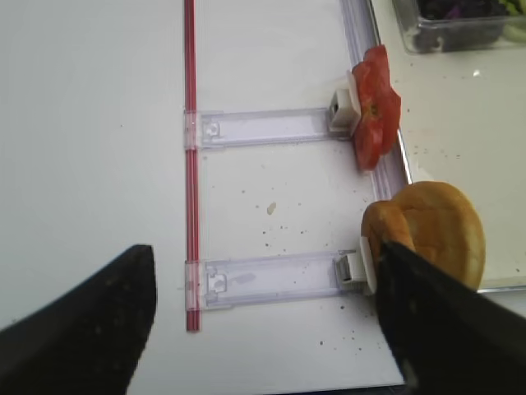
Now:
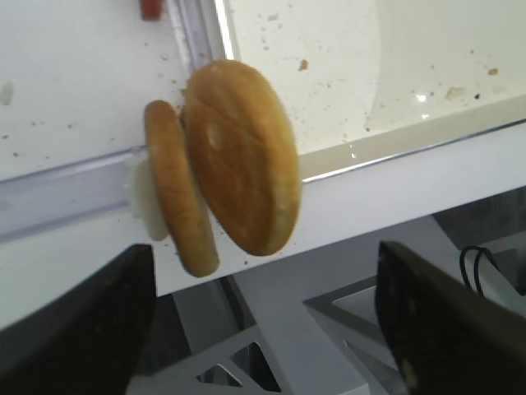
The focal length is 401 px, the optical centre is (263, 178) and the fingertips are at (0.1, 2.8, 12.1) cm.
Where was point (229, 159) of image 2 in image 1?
[425, 237]
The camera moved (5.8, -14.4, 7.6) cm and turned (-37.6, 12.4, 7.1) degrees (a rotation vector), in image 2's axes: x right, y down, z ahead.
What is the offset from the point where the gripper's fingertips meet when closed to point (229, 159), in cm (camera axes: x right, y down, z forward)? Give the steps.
In image 1: (425, 237)
Lens distortion: small
Without the rotation = (425, 237) rotated by (37.6, -12.4, -7.1) degrees = (333, -60)
Parallax in y = -60 − 159 = -219 px
Pixels from centre = -60 − 178 = -238 px
Depth = (focal length × move down − pixels from centre × move ahead) ÷ parallax = (401 × (-14.4) − (-238) × 7.6) ÷ (-219) = (-5774.4 − (-1808.8)) ÷ (-219) = -3965.6 ÷ (-219) = 18.1 cm
Right of the camera = (x − centre x) × depth ÷ focal length = (229 − 263) × 18.1 ÷ 401 = -1.5 cm
Down from the camera = (y − centre y) × depth ÷ focal length = (159 − 178) × 18.1 ÷ 401 = -0.9 cm
From the fingertips = (right, down, depth) − fingertips = (-1.5, -0.9, 18.1) − (0.1, 2.8, 12.1) = (-1.6, -3.7, 6.0) cm
Would closing now pinch that exact spot? no
